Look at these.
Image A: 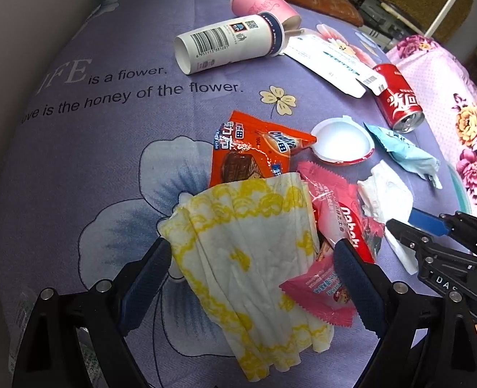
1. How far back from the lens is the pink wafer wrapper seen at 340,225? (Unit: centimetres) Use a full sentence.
Seen from the camera, the pink wafer wrapper seen at 340,225 lies at a depth of 13.2 centimetres.
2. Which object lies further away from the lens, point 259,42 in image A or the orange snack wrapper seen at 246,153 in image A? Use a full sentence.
Of point 259,42 in image A and the orange snack wrapper seen at 246,153 in image A, the one farther from the camera is point 259,42 in image A.
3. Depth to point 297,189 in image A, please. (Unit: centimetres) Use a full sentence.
The estimated depth of point 297,189 in image A from the camera is 12.6 centimetres.
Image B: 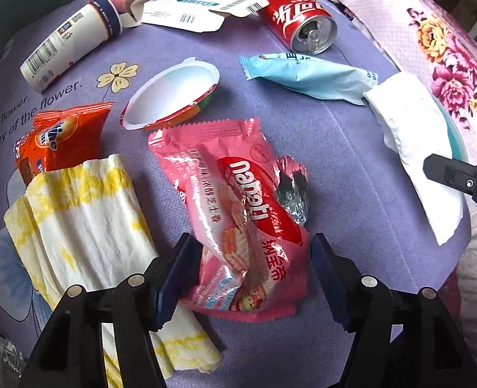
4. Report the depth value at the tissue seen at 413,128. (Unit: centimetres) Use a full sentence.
The camera is separated from the tissue seen at 413,128 by 10.8 centimetres.
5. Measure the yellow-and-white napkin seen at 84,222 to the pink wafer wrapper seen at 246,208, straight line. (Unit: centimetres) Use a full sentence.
Between the yellow-and-white napkin seen at 84,222 and the pink wafer wrapper seen at 246,208, the distance is 8.5 centimetres.
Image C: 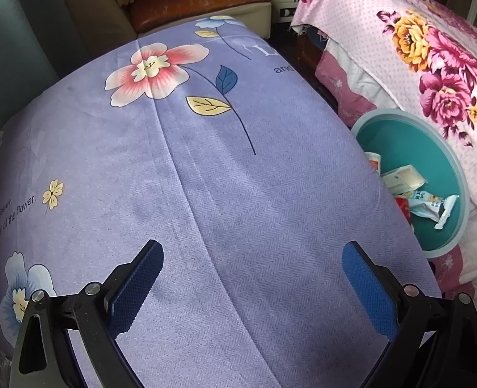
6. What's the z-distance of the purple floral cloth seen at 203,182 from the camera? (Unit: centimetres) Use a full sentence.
In this image, the depth of the purple floral cloth seen at 203,182 is roughly 18.8 centimetres.
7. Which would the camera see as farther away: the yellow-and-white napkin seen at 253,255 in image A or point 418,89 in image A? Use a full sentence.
Seen from the camera, of the yellow-and-white napkin seen at 253,255 in image A and point 418,89 in image A the further one is point 418,89 in image A.
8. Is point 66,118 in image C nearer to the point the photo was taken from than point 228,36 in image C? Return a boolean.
True
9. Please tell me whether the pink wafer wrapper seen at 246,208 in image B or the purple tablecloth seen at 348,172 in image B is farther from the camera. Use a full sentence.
Of the pink wafer wrapper seen at 246,208 in image B and the purple tablecloth seen at 348,172 in image B, the more remote from the camera is the purple tablecloth.
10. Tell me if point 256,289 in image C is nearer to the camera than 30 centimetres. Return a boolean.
True
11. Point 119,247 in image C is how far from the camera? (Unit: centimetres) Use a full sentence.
The camera is separated from point 119,247 in image C by 16.8 centimetres.
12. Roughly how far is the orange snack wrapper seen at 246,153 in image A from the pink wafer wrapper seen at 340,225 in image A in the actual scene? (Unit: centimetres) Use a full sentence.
The distance of the orange snack wrapper seen at 246,153 in image A from the pink wafer wrapper seen at 340,225 in image A is about 7.6 centimetres.
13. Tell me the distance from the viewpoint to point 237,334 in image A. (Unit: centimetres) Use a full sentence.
The distance between the lens and point 237,334 in image A is 11.9 centimetres.
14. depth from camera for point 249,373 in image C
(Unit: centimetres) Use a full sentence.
The estimated depth of point 249,373 in image C from the camera is 12.2 centimetres.
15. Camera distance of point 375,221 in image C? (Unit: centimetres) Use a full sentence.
Point 375,221 in image C lies at roughly 16.0 centimetres from the camera.
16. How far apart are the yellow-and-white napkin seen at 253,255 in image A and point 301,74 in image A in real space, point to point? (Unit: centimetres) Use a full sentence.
The yellow-and-white napkin seen at 253,255 in image A and point 301,74 in image A are 22.6 centimetres apart.
